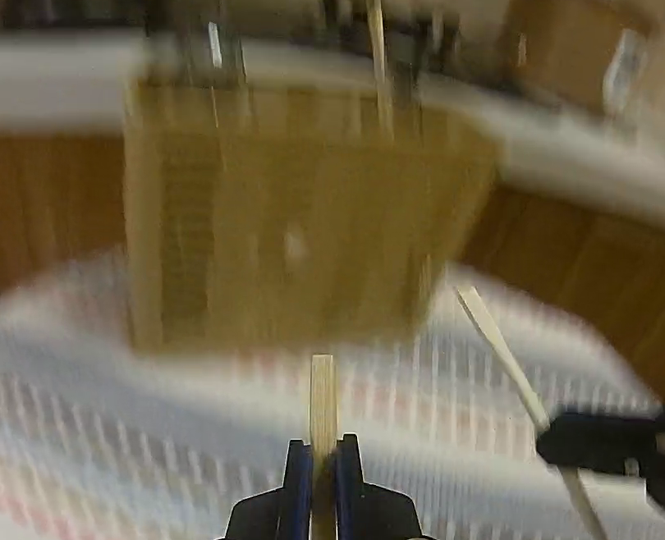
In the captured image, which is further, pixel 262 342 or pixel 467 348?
pixel 467 348

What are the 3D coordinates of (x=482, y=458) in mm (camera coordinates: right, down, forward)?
(85, 105, 262)

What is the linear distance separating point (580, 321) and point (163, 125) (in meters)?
0.719

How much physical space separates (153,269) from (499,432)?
0.707ft

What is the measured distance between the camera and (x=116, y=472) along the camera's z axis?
0.674 feet

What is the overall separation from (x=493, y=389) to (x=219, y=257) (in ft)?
0.630

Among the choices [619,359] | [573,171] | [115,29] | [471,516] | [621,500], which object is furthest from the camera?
[619,359]

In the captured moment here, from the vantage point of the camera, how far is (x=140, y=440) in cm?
22.3

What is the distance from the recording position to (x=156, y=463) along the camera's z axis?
21.5 centimetres

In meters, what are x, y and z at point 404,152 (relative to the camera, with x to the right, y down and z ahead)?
(0.032, -0.053, 0.222)

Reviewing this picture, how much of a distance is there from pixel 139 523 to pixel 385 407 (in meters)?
0.148

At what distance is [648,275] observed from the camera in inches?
27.69

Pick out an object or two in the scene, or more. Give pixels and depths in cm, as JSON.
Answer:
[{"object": "striped mat", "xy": [39, 444], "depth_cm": 20.3}, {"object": "wooden chopstick", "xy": [324, 395], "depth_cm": 13.6}, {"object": "beige slotted utensil basket", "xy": [293, 221], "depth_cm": 23.0}]

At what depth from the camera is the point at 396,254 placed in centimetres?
26.5

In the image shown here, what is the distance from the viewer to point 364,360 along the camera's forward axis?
302 mm

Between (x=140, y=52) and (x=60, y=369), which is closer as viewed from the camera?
(x=60, y=369)

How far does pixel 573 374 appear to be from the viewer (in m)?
0.340

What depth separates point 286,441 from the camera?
0.798 feet
